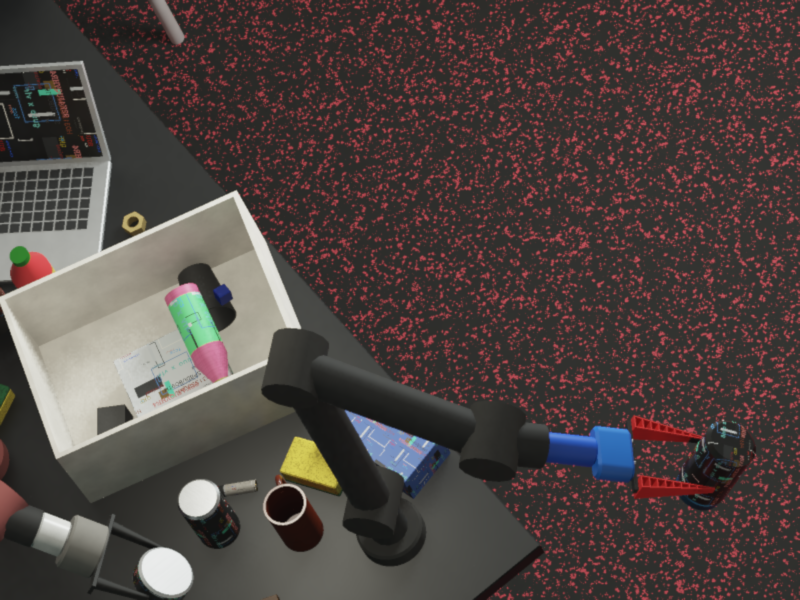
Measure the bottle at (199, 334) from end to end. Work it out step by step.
True size ~ 16.0 cm
Edges: (177, 287), (220, 379)
Size in pixels = sqrt((220 - 177)**2 + (379 - 287)**2) = 102 px
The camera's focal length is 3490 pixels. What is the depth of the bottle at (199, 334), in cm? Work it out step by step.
Distance from the camera = focal length * true size / size in pixels = 3490 * 16.0 / 102 = 547.5 cm
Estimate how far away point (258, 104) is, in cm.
670.2
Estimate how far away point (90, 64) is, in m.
5.70
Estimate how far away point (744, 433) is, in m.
4.68
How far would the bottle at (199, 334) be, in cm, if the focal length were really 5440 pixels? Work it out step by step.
Distance from the camera = focal length * true size / size in pixels = 5440 * 16.0 / 102 = 853.3 cm
